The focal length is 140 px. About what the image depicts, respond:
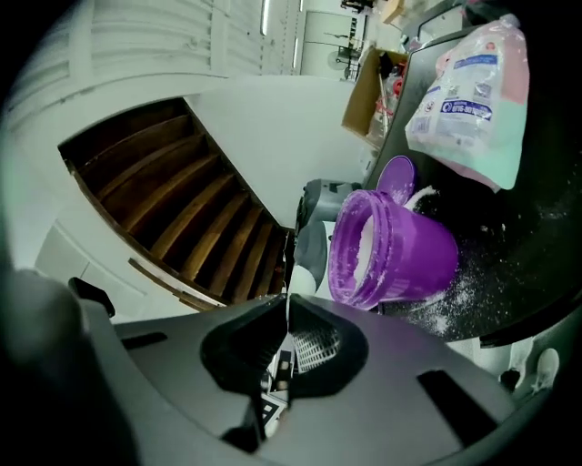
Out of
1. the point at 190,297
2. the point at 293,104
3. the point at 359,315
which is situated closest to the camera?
the point at 359,315

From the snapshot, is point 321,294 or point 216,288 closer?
point 321,294

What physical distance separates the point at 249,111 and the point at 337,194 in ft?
3.73

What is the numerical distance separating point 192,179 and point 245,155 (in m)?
0.60

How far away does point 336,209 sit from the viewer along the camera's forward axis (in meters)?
1.00

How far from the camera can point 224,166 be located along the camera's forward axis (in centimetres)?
138.2

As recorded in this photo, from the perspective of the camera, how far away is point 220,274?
110.6cm

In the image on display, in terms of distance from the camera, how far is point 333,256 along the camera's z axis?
24.8cm

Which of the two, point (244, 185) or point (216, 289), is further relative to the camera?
point (244, 185)

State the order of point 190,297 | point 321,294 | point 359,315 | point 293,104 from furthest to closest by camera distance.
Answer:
point 190,297 → point 293,104 → point 321,294 → point 359,315

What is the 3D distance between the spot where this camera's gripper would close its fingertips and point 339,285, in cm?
13.5

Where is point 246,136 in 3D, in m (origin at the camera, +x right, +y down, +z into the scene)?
(-0.450, -0.931, 1.196)

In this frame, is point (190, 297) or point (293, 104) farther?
point (190, 297)

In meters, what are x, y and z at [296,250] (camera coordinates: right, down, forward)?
(0.023, 0.098, 0.589)

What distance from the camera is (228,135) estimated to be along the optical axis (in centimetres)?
117.8

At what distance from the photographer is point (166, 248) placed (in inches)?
28.86

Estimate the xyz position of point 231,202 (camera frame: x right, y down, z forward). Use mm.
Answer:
(-655, -281, 1411)

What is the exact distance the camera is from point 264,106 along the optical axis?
3.321ft

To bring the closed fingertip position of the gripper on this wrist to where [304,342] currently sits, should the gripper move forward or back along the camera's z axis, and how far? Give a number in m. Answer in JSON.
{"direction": "back", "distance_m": 0.022}

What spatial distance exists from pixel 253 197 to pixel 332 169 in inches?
38.86

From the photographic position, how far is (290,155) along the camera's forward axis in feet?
4.31

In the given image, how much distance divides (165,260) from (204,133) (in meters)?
1.27

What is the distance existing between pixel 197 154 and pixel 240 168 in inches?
19.03

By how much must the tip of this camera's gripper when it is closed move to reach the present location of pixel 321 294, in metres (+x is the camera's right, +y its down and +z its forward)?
(0.116, 0.189, 0.359)

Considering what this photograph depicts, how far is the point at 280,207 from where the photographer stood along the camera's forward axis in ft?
5.81

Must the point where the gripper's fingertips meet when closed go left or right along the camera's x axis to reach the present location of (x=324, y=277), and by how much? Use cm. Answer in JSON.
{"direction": "right", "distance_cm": 12.5}

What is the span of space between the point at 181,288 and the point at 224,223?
29.95 inches
